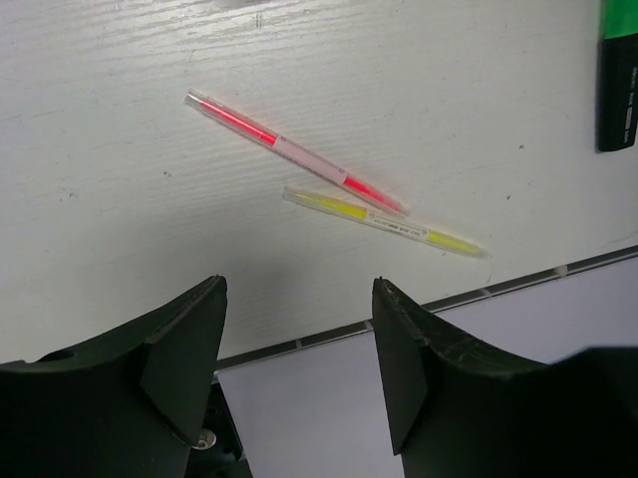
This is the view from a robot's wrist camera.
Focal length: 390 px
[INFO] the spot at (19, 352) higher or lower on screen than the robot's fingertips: Lower
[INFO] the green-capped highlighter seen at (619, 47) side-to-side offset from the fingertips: Right 19.6 centimetres
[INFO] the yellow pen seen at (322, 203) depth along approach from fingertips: 9.5 centimetres
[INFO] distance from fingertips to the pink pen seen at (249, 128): 11.4 centimetres
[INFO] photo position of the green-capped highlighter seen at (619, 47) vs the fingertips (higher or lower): Higher
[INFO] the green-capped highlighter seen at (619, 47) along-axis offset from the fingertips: 16.7 centimetres
